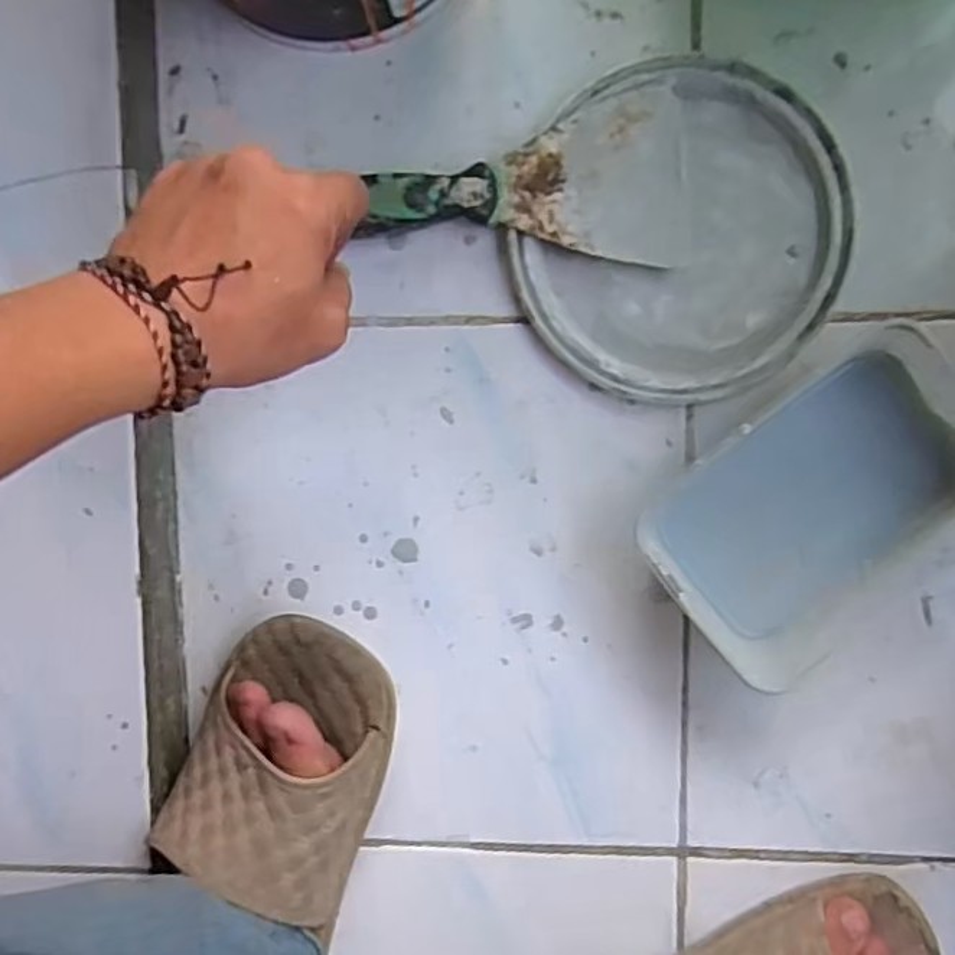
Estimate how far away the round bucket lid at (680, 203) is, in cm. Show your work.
Edge pixels: (504, 234), (855, 234)
Physical size ≈ 18.6 cm
Size in the image = 855 − 504 = 351 px
Focal length ≈ 830 px
Distance from the camera = focal length × physical size / size in the image = 830 × 18.6 / 351 = 44.0 cm
